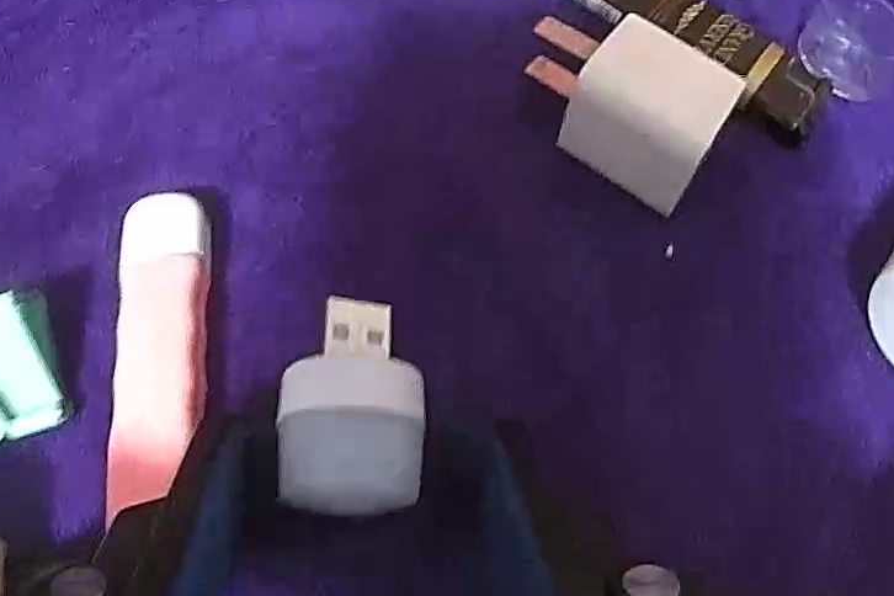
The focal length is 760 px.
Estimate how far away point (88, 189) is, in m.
0.154
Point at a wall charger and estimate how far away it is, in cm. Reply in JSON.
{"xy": [647, 116], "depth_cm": 13.1}
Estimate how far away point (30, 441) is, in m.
0.129
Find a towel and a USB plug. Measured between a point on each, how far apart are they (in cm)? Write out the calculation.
Towel: at (326, 60), depth ≈ 16.7 cm
USB plug: at (351, 418), depth ≈ 11.1 cm
Offset across the image ≈ 6.8 cm
Depth offset = 16.7 − 11.1 = 5.6 cm
Distance = √(offset across the image² + depth offset²) = √(6.8² + 5.6²) = 8.8 cm
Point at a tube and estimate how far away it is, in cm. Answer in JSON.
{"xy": [160, 331], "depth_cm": 12.8}
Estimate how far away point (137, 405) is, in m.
0.122
